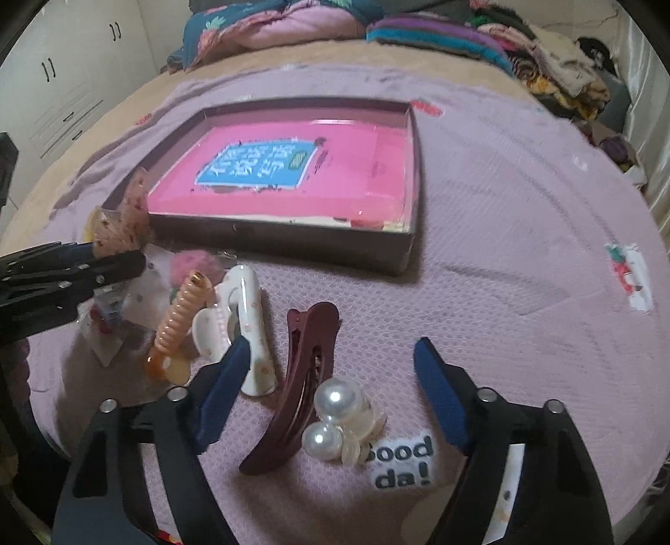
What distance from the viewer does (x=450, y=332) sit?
0.147 metres

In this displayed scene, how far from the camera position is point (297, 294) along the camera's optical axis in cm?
16.8

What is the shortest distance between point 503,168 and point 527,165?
0.050 meters

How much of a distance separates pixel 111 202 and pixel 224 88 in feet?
1.320

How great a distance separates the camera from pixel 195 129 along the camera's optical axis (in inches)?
12.05

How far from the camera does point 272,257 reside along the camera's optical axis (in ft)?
0.601

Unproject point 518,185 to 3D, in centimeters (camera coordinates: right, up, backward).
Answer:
(19.5, 9.2, -21.7)

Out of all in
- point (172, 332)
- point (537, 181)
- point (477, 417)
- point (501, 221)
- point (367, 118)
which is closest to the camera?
point (477, 417)

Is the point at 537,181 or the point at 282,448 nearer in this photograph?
the point at 282,448

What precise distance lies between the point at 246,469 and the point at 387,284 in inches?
5.56

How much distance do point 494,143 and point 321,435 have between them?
0.358m

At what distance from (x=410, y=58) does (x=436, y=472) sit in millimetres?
927

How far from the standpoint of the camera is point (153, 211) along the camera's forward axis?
23.1cm

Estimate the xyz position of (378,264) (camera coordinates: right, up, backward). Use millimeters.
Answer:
(28, 5, -169)

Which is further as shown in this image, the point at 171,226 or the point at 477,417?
the point at 171,226

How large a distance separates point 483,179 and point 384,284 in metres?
0.163

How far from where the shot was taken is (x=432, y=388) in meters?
0.094

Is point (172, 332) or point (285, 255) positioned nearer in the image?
point (172, 332)

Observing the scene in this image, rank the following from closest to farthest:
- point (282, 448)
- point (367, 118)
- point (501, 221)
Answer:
point (282, 448), point (501, 221), point (367, 118)

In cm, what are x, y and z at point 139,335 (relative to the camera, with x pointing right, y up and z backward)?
(-14.8, -4.7, -15.5)

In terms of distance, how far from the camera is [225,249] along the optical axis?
18.9 centimetres

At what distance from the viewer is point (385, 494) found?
0.339 feet

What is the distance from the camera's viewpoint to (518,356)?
0.435 ft
